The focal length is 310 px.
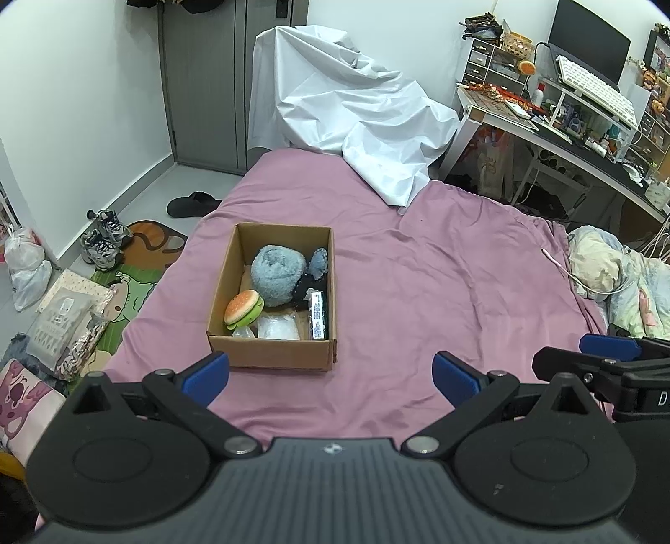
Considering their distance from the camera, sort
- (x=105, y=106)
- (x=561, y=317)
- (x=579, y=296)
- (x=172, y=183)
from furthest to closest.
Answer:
(x=172, y=183) > (x=105, y=106) > (x=579, y=296) > (x=561, y=317)

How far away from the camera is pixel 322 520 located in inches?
1.57

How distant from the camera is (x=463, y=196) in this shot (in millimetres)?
720

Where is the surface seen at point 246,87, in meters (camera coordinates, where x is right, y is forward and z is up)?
(-0.381, 1.166, 0.856)

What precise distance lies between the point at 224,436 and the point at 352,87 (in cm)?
105.0

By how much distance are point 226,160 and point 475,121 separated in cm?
125.3

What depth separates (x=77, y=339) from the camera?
2.543 ft

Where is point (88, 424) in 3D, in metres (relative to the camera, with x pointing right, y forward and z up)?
(-0.060, 0.053, -0.036)

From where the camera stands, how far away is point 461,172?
1.158 m

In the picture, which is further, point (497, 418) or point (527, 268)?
point (527, 268)

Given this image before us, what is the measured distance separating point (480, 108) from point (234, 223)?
2.105ft

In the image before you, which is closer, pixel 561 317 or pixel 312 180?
pixel 561 317

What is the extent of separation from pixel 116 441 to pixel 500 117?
0.860m

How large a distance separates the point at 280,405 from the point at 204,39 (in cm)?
149.0

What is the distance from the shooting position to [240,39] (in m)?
0.998

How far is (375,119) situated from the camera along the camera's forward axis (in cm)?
84.0

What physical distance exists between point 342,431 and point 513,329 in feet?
1.137

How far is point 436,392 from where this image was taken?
1.301ft

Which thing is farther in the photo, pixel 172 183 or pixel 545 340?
pixel 172 183

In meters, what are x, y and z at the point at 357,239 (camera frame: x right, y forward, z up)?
(0.049, 0.593, 0.076)

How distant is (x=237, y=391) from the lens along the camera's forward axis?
0.391 m

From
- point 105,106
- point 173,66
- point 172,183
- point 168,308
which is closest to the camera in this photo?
point 168,308

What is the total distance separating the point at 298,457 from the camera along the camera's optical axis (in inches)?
2.20
